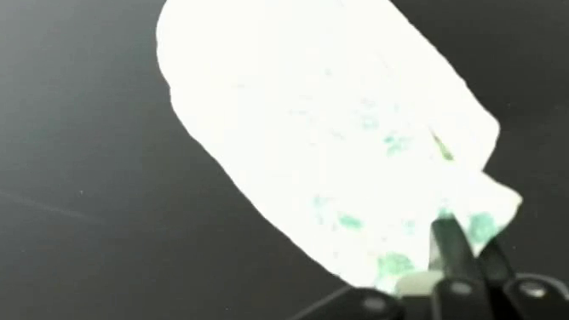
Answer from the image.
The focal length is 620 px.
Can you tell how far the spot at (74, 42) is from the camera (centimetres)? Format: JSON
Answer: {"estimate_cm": 38.6}
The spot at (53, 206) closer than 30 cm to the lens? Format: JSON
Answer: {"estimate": false}
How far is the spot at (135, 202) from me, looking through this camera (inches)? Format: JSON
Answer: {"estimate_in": 16.9}
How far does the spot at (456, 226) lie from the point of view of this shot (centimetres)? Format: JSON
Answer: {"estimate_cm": 15.6}
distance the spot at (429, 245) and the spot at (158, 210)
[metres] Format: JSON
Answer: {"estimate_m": 0.293}
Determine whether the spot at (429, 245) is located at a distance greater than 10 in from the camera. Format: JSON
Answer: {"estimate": false}
